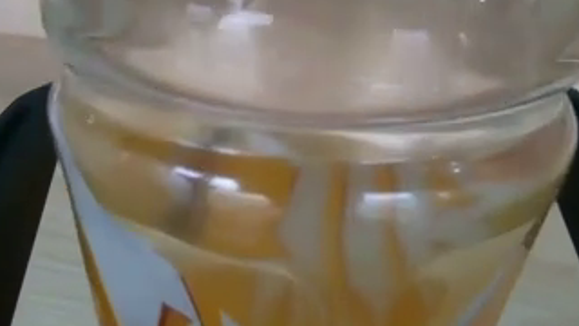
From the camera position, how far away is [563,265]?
295mm

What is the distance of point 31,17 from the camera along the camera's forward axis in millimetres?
547

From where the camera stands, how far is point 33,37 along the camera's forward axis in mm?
555

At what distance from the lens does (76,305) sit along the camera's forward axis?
0.842ft

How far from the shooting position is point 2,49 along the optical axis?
52.6 cm

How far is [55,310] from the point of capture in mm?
253
